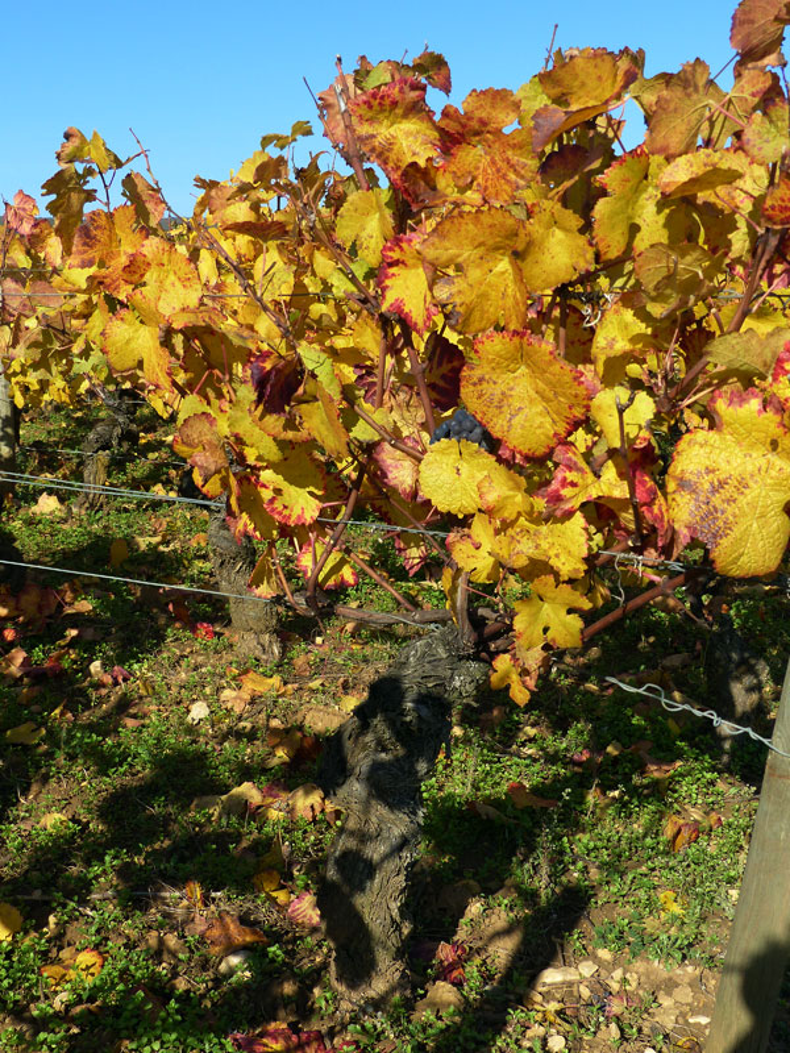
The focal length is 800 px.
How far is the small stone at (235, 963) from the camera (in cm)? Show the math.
Opposite edges: (217, 971), (250, 956)
Real size ≈ 13.1 cm
Size in the image = √((250 - 217)² + (971 - 956)²) = 36 px
Distance = focal length × real size / size in the image = 800 × 13.1 / 36 = 291.1 cm
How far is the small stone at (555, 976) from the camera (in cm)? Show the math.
Opposite edges: (535, 981), (579, 973)
Real size ≈ 16.5 cm
Size in the image = √((579 - 535)² + (981 - 973)²) = 45 px
Distance = focal length × real size / size in the image = 800 × 16.5 / 45 = 293.3 cm
